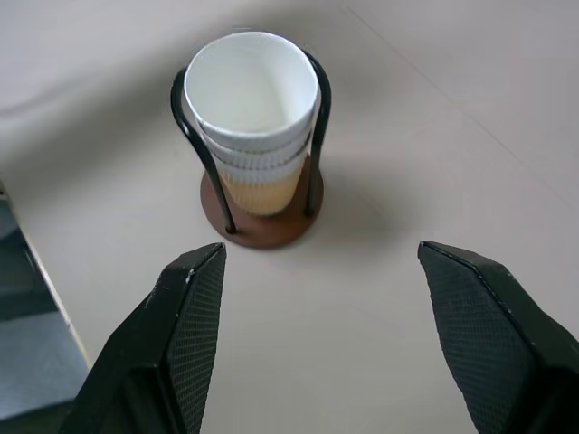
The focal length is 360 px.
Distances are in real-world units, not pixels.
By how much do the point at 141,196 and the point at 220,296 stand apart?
9.85 inches

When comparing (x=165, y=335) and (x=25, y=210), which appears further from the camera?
(x=25, y=210)

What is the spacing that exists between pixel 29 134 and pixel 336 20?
34.6 centimetres

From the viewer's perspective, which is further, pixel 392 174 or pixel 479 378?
pixel 392 174

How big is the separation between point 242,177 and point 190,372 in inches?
6.47

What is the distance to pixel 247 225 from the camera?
0.984ft

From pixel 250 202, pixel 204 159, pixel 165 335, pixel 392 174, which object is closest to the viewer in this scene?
pixel 165 335

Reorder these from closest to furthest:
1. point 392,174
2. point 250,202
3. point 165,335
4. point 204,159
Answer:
point 165,335 < point 204,159 < point 250,202 < point 392,174

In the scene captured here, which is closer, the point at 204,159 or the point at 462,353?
the point at 462,353

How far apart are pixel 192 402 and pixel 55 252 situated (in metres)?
0.29

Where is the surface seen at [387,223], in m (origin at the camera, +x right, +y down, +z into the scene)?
(0.091, 0.006, 0.317)

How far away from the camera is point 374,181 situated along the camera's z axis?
332 mm

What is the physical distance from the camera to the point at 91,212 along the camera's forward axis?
311 millimetres

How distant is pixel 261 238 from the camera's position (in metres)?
0.30

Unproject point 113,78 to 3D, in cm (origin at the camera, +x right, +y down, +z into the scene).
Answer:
(-17.6, -14.3, 36.4)

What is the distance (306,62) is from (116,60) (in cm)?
27.1

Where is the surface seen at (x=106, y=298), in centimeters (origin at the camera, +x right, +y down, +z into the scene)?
(-14.3, 6.6, 28.6)

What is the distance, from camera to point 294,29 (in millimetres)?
400

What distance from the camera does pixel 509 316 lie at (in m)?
0.07

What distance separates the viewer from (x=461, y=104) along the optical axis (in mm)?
374

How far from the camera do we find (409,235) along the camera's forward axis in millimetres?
313

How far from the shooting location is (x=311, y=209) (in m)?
0.29
